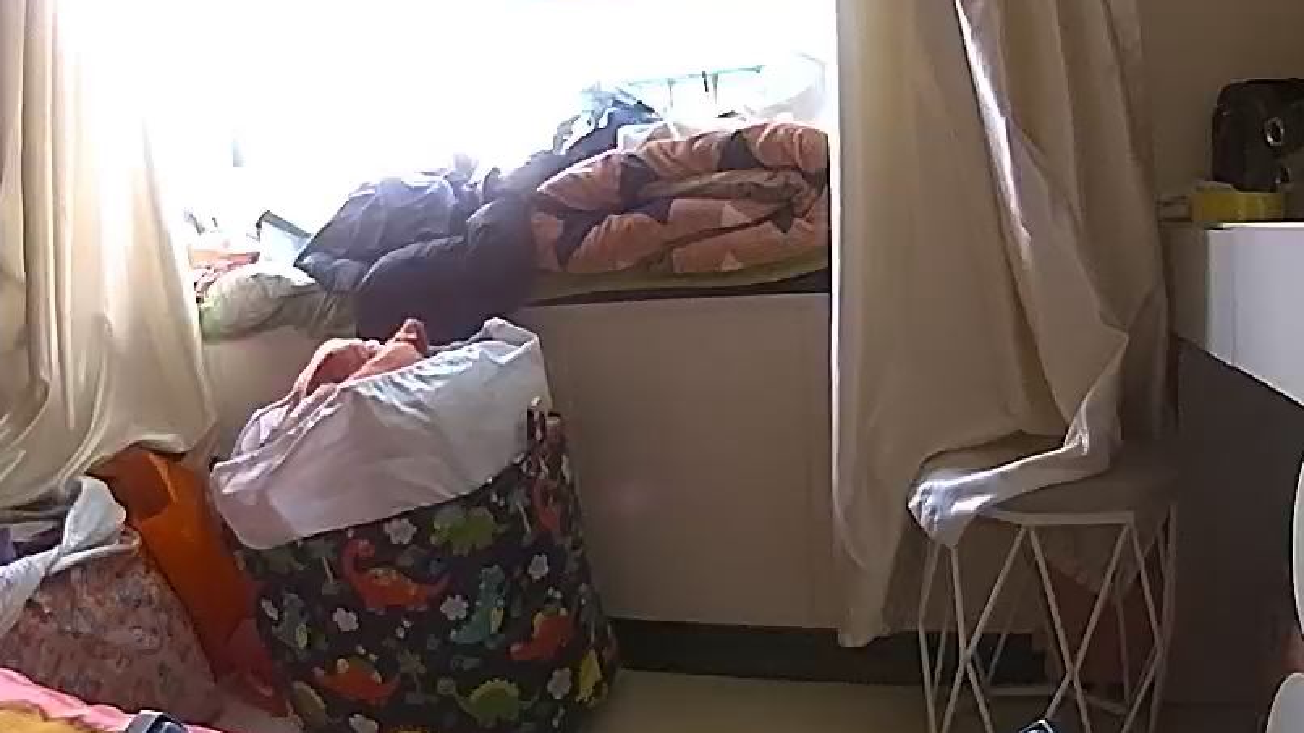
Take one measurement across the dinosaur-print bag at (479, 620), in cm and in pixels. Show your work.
True size ≈ 50.1 cm
Edges: (294, 708), (590, 569)
Apparent size = sqrt((590 - 294)^2 + (708 - 569)^2) = 327 px
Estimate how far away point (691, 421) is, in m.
1.57
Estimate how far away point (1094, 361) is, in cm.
109.4
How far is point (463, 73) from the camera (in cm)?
232.8
